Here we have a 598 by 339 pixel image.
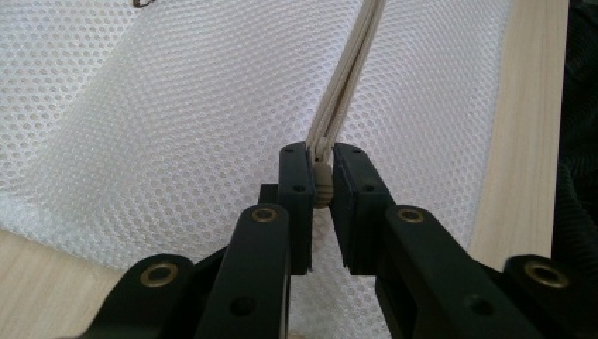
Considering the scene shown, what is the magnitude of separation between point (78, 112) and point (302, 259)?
12.8 centimetres

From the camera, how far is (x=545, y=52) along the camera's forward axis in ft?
0.621

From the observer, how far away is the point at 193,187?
13.4 centimetres

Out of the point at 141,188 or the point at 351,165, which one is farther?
the point at 141,188

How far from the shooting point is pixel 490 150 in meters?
0.161

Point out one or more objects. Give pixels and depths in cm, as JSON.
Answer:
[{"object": "zipper", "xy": [349, 78], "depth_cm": 16.2}]

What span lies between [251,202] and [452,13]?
0.168 meters

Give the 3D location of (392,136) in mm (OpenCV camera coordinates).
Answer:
(47, -17, 154)

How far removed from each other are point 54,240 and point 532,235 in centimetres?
21.5

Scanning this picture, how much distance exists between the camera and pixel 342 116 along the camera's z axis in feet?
0.499

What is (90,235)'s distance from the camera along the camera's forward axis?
4.91 inches

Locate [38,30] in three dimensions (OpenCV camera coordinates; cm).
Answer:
(-12.9, -6.9, 15.0)

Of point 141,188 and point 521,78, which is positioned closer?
point 141,188

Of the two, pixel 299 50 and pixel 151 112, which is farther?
pixel 299 50

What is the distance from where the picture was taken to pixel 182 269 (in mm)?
61

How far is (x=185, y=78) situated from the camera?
0.151m

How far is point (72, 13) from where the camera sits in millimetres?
156

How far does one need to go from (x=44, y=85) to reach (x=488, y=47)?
0.788 feet
